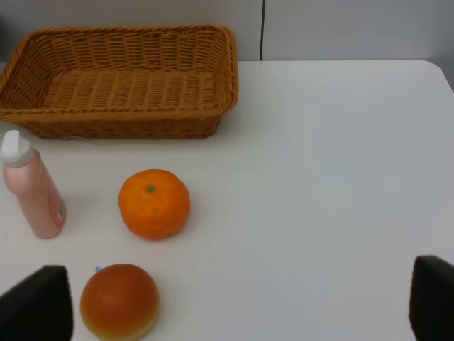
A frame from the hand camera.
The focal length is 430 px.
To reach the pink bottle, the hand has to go left.
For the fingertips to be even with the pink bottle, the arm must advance 260mm.
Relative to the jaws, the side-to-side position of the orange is 74mm left.
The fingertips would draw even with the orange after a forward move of 276mm.
